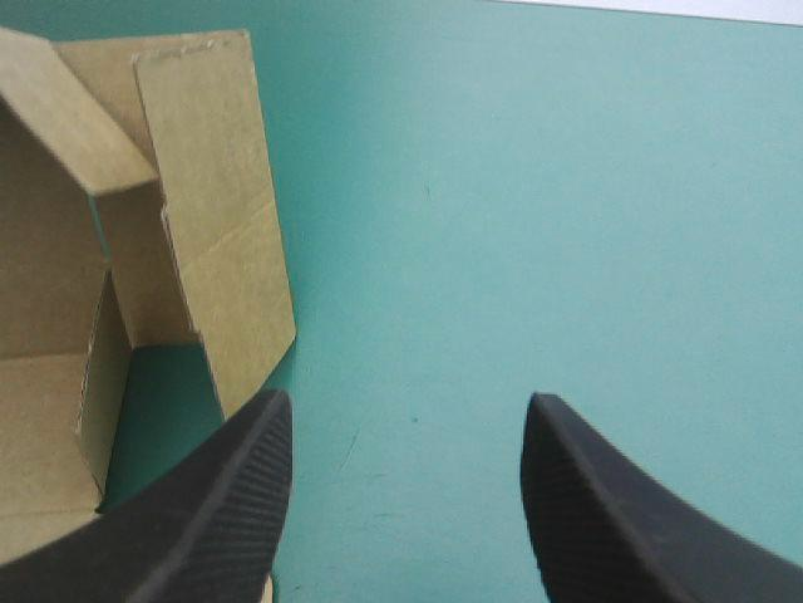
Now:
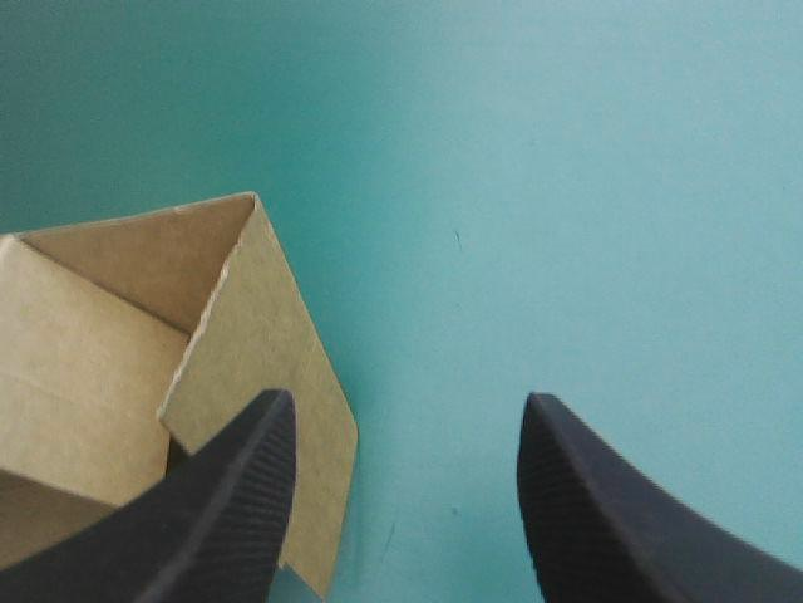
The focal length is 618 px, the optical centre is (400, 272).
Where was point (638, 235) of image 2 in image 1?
[584, 198]
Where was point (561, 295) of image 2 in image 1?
[517, 243]
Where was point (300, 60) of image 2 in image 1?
[285, 43]
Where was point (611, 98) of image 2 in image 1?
[562, 91]
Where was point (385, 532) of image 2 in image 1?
[350, 438]
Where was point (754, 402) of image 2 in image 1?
[686, 334]
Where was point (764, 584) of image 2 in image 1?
on the gripper
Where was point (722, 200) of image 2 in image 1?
[655, 174]
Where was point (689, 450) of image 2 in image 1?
[630, 372]
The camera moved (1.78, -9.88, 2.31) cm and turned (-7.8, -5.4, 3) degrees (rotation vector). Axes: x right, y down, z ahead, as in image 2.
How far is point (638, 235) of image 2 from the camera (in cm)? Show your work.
In image 1: (584, 198)
Lens distortion: small
With the camera's turn undone = (584, 198) rotated by (7.8, 5.4, -3) degrees = (649, 95)
Disparity in y = 95 - 235 = -140 px
Pixels from centre = 95 - 272 = -177 px
Depth = (focal length * move down - pixels from centre * move ahead) / disparity = (618 * (-9.88) - (-177) * 2.31) / (-140) = (-6105.84 - (-408.87)) / (-140) = -5696.97 / (-140) = 40.7 cm
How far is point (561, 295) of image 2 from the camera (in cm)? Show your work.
In image 1: (517, 243)
Lens distortion: small
With the camera's turn undone = (517, 243) rotated by (7.8, 5.4, -3) degrees = (577, 148)
Disparity in y = 148 - 295 = -147 px
Pixels from centre = 148 - 272 = -124 px
Depth = (focal length * move down - pixels from centre * move ahead) / disparity = (618 * (-9.88) - (-124) * 2.31) / (-147) = (-6105.84 - (-286.44)) / (-147) = -5819.4 / (-147) = 39.6 cm
